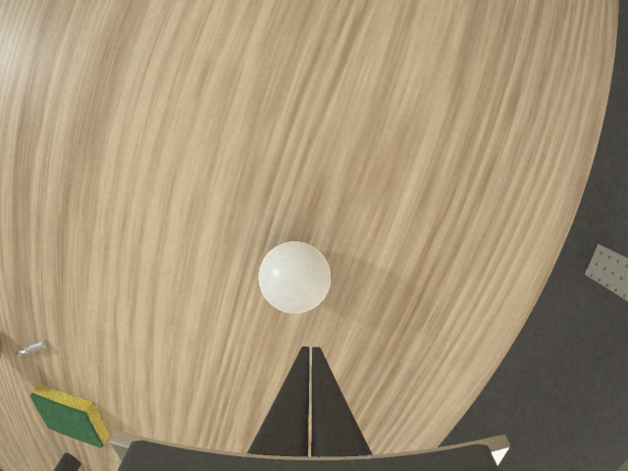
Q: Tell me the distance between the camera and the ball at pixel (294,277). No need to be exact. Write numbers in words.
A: Eighteen centimetres
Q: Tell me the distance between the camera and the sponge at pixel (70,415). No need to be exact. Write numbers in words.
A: Twenty-five centimetres
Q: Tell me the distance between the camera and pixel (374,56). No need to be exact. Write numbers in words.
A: Nineteen centimetres
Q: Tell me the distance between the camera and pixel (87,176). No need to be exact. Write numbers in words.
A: Twenty-one centimetres
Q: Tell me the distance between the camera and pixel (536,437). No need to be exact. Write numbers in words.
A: One hundred thirty-seven centimetres
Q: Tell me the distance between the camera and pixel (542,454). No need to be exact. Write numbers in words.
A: One hundred forty-four centimetres
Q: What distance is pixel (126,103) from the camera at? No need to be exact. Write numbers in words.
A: Nineteen centimetres
